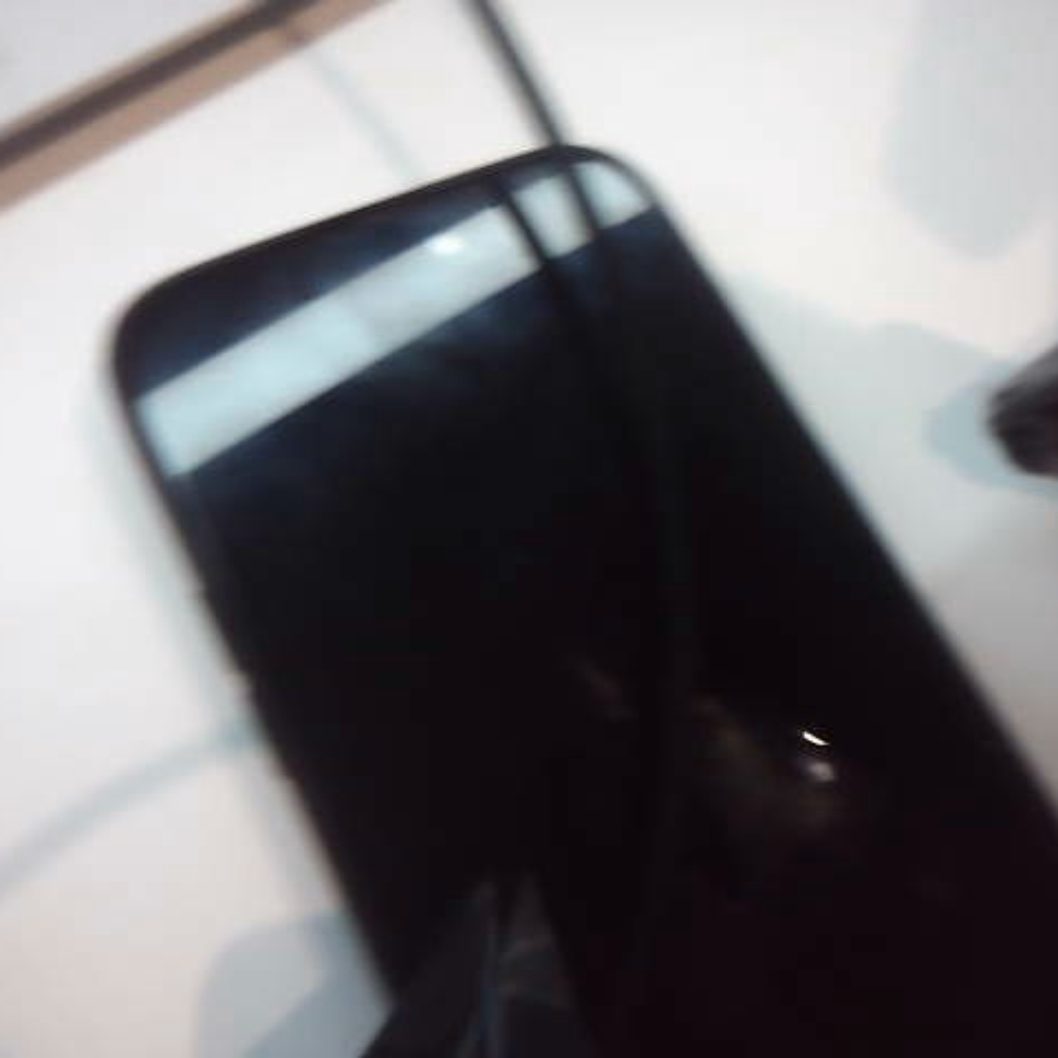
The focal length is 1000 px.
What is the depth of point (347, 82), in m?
0.16
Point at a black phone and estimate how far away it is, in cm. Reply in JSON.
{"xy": [417, 413], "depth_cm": 13.1}
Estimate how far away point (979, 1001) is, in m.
0.12
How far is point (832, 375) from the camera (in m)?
0.16
